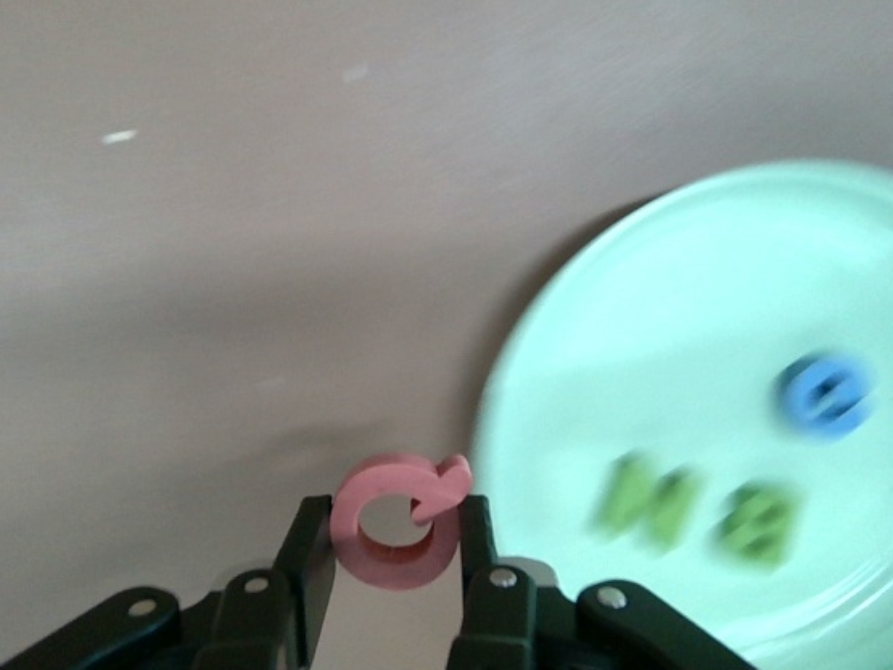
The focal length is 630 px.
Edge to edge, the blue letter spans 3.2 centimetres.
